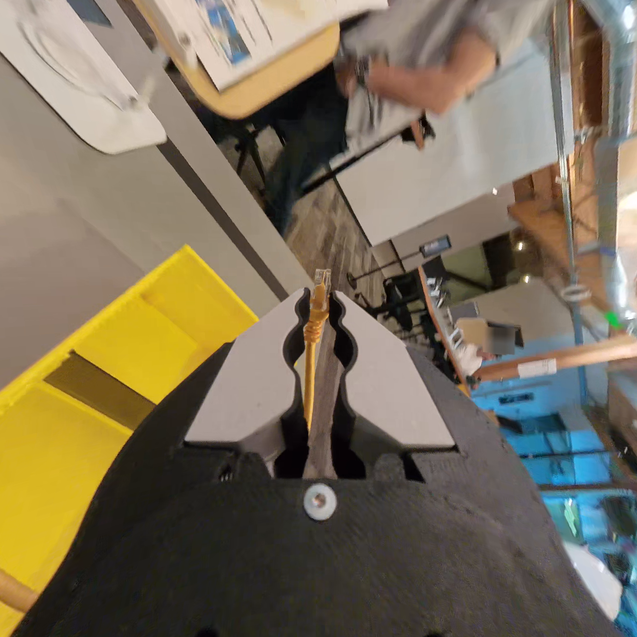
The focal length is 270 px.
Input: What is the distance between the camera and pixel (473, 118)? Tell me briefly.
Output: Close to 11.9 feet.
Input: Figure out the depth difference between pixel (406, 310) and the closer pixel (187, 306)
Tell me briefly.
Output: 8.3 feet behind.
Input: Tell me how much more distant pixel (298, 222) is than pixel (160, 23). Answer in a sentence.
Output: Depth difference is 7.7 feet.
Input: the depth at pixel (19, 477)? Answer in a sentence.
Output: It's about 0.7 feet away.
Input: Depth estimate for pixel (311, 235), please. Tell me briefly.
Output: Roughly 9.1 feet.
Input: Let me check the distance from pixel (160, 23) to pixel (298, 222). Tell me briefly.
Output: About 8.0 feet, straight-line.
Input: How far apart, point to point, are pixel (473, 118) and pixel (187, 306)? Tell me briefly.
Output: Straight line: 15.8 feet.
